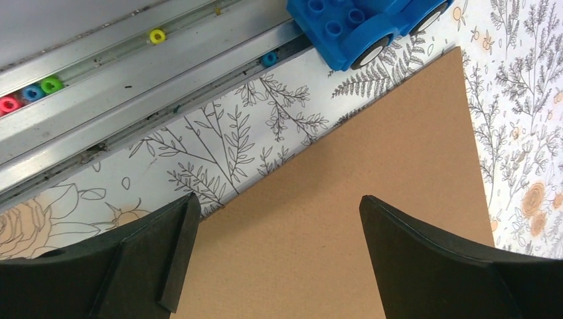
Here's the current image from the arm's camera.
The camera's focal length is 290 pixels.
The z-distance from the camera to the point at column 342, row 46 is fifteen centimetres.
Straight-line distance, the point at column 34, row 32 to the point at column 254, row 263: sixteen centimetres.
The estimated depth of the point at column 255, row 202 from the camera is seventeen centimetres.
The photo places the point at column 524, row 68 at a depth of twenty-four centimetres.
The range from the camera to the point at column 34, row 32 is twelve centimetres.
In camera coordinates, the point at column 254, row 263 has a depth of eighteen centimetres.
